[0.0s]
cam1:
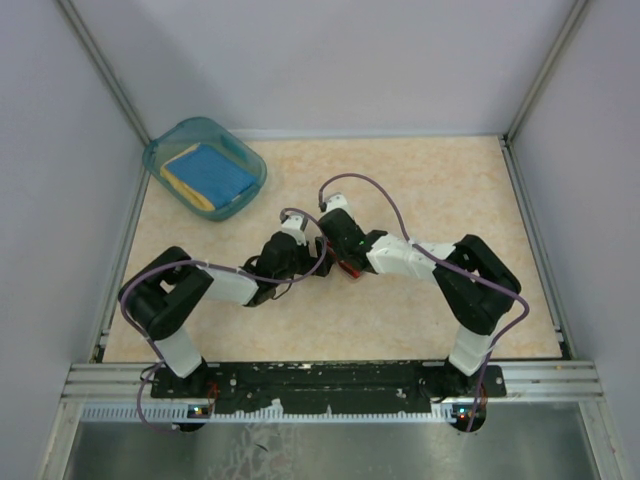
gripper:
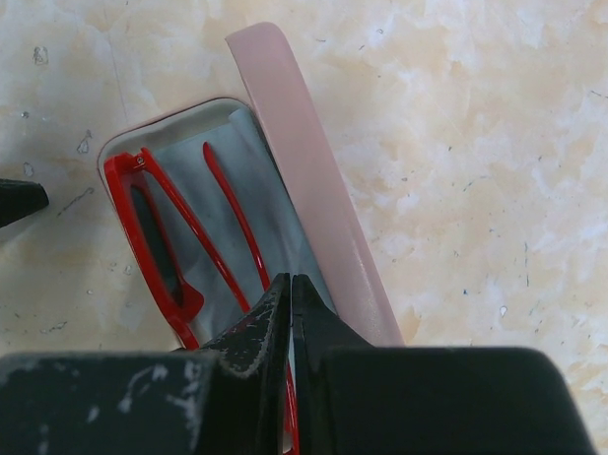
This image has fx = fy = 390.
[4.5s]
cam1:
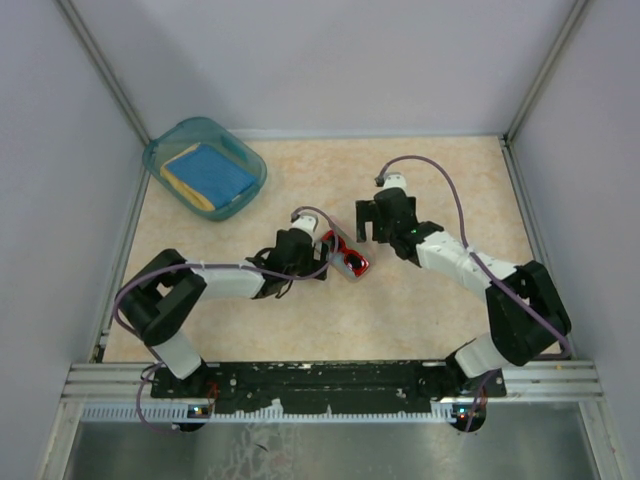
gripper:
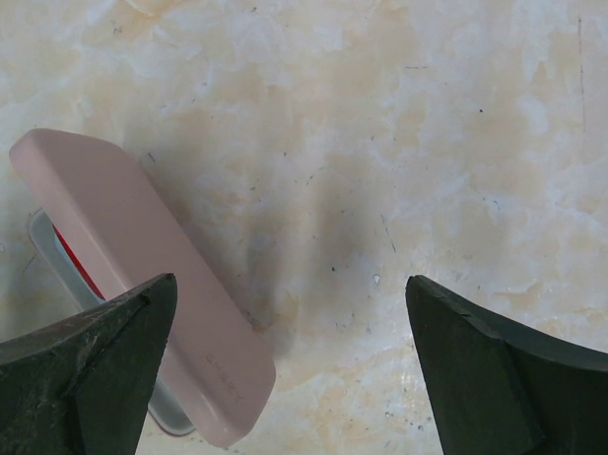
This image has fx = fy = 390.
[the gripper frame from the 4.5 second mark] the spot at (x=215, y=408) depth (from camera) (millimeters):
153
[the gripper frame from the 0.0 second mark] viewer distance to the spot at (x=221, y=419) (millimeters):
39
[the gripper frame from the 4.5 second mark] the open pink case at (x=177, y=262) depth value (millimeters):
194
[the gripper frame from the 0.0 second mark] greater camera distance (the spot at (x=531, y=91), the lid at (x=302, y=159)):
spot at (x=531, y=91)
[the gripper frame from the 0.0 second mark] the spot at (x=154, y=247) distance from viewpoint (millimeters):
150
